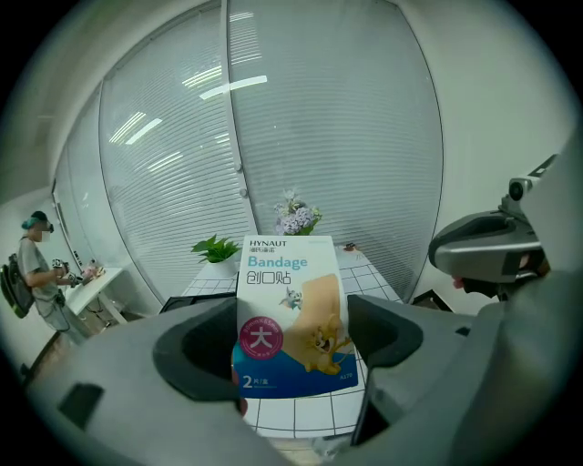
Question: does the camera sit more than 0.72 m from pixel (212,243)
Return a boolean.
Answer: false

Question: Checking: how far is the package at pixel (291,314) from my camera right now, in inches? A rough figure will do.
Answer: Approximately 4 in.

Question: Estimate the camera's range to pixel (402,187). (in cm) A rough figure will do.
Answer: Approximately 58 cm.

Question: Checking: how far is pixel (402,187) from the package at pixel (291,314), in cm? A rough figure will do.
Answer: Roughly 79 cm.

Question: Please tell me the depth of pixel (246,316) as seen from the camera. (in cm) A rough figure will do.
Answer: 9 cm or so.

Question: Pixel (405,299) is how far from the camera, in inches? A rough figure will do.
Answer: Roughly 37 in.

